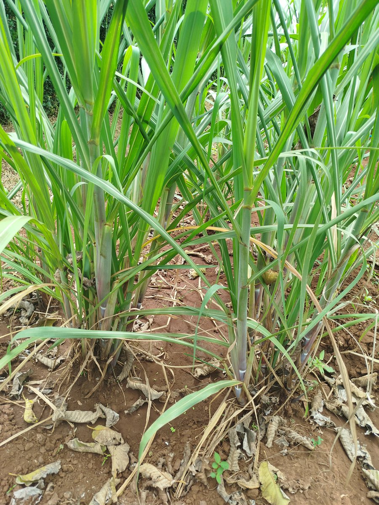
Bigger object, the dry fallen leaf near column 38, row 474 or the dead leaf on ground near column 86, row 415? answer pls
the dead leaf on ground

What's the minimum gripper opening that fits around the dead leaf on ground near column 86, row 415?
Maybe 3.2 centimetres.

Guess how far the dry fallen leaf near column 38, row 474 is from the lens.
About 85.5 centimetres.

